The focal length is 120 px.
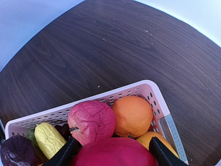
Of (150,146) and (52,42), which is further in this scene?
(52,42)

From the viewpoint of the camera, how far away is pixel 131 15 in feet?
1.256

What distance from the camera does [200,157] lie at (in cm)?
18.0

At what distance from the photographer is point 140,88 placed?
187 mm

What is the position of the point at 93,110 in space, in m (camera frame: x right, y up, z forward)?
(-0.023, -0.034, 0.138)

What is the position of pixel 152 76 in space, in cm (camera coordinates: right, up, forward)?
(9.9, 1.4, 27.3)

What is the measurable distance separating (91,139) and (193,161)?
244mm

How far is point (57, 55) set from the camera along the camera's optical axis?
12.57 inches

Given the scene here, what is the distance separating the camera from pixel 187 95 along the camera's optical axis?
0.246m

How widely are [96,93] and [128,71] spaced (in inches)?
3.68

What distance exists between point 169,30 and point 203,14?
0.180 metres

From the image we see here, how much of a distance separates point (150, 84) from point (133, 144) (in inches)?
4.49

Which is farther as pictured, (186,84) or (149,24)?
(149,24)

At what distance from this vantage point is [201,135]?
202 millimetres

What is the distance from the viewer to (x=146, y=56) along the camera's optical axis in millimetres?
299

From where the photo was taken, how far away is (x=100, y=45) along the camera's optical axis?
1.063 ft

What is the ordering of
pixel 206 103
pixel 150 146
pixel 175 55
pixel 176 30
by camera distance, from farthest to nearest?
pixel 176 30 → pixel 175 55 → pixel 206 103 → pixel 150 146
